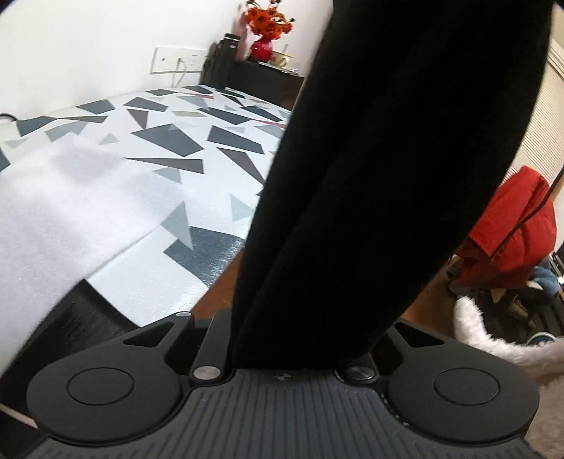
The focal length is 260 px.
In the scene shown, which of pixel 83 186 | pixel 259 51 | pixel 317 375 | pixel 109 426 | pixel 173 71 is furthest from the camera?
pixel 259 51

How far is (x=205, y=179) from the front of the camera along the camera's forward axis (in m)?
0.377

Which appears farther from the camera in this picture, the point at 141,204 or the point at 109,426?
the point at 141,204

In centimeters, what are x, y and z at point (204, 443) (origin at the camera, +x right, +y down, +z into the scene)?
(-1.5, 4.0, 3.7)

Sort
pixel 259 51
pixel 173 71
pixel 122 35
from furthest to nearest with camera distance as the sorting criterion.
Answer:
1. pixel 259 51
2. pixel 173 71
3. pixel 122 35

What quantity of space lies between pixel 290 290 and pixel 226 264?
8.70 inches

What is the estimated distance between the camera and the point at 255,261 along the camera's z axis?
6.1 cm

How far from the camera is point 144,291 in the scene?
20.7cm

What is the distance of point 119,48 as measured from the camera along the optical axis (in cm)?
46.9

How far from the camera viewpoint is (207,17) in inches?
26.94

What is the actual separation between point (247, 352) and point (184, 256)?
21.1 centimetres

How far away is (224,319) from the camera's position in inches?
3.43

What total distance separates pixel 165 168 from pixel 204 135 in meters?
0.178

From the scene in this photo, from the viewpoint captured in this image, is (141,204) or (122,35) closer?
(141,204)

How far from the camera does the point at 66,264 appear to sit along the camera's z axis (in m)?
0.181

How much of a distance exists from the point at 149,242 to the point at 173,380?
0.227 m

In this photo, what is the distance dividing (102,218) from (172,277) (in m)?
0.113

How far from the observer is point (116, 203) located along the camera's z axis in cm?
26.8

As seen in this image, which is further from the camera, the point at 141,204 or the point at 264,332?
the point at 141,204

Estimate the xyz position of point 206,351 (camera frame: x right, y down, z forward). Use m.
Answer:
(-0.022, 0.034, 0.068)

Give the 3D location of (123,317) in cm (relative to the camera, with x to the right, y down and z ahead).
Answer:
(-13.2, 6.9, 18.0)

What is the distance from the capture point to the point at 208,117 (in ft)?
2.002
